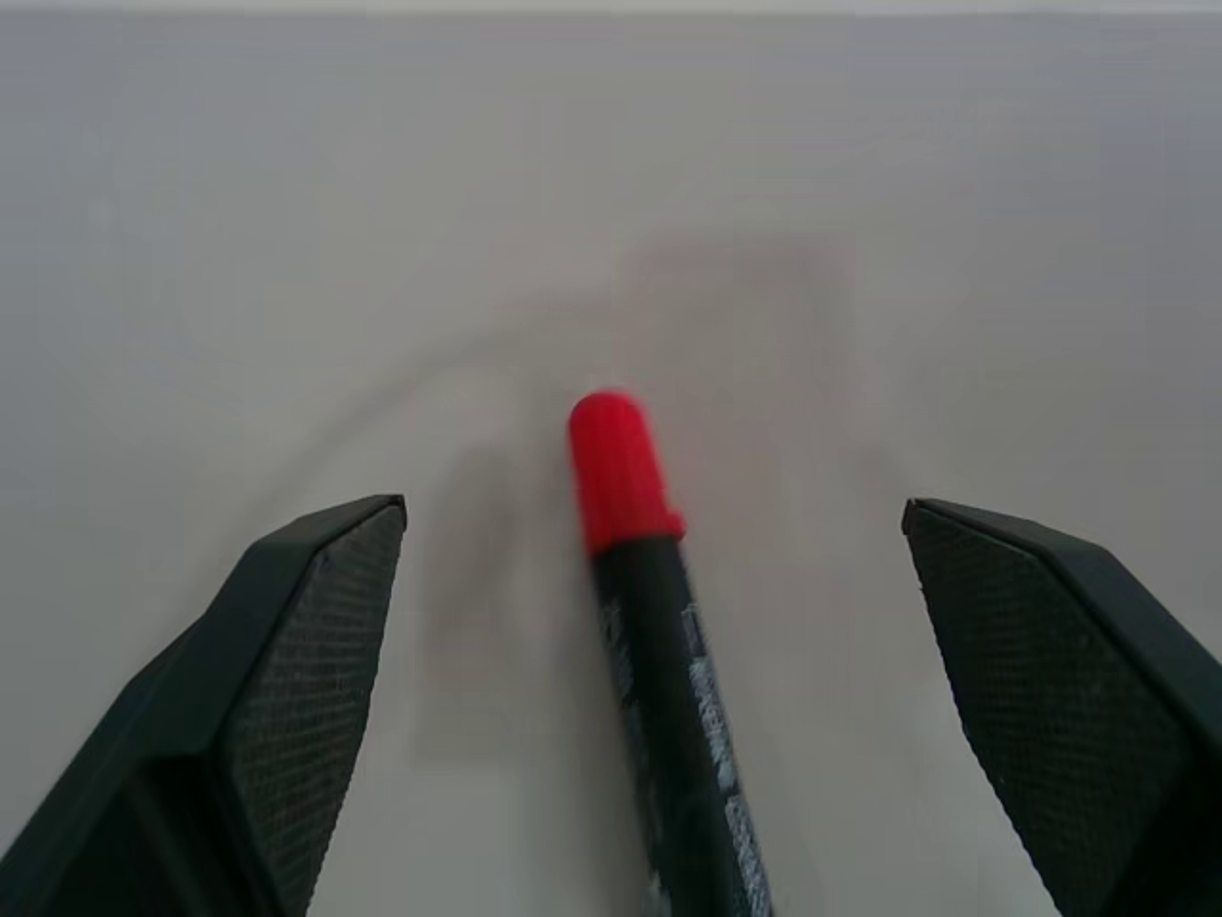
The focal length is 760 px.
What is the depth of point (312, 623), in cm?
7.1
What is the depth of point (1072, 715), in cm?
6.8
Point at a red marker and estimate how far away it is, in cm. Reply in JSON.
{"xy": [701, 849], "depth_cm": 11.9}
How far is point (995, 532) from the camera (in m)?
0.08
